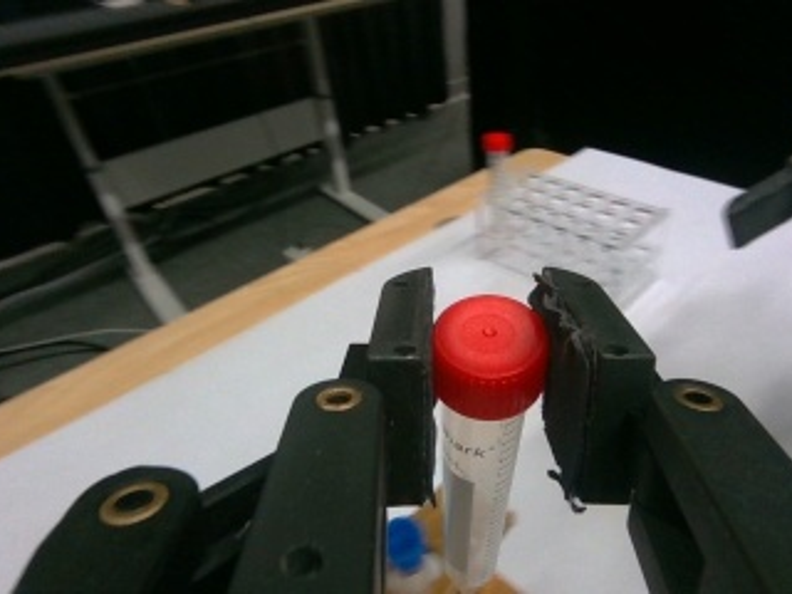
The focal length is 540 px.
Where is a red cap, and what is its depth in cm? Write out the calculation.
Pixel: (488, 332)
Opposite edges: (491, 295), (491, 419)
Span in pixels = 419 - 295 = 124 px
Actual span: about 2.2 cm
Distance = focal length * actual span / span in pixels = 540 * 2.2 / 124 = 9.6 cm
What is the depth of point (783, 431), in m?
0.36
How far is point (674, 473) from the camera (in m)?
0.06
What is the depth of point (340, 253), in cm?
62.2
